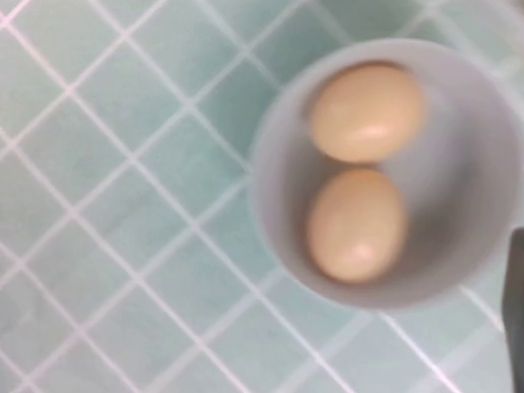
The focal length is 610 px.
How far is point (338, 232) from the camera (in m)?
0.285
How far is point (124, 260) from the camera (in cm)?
32.7
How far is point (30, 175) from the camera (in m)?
0.329
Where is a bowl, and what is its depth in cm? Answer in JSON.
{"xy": [457, 175], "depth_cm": 31.0}
